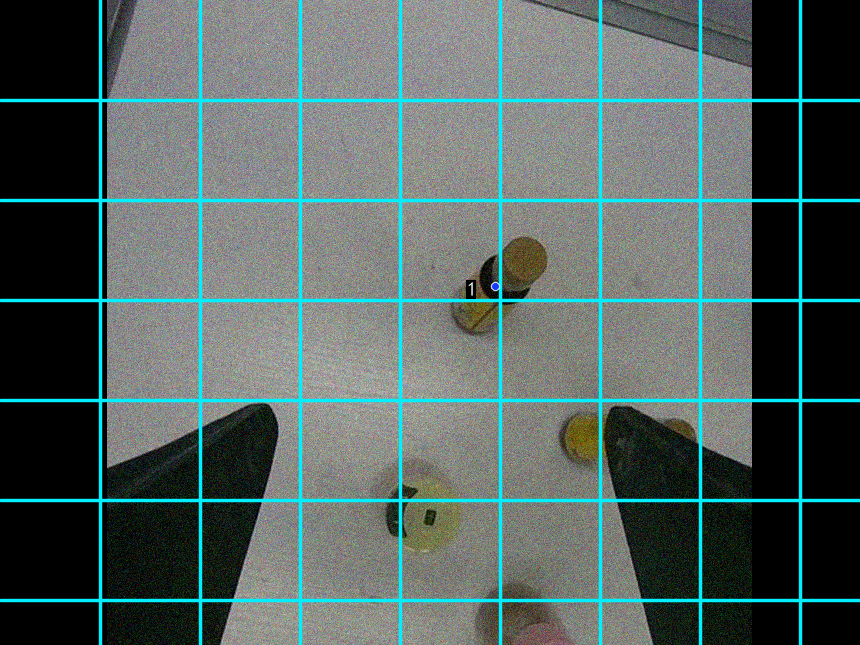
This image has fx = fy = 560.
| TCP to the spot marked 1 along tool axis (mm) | 185 |
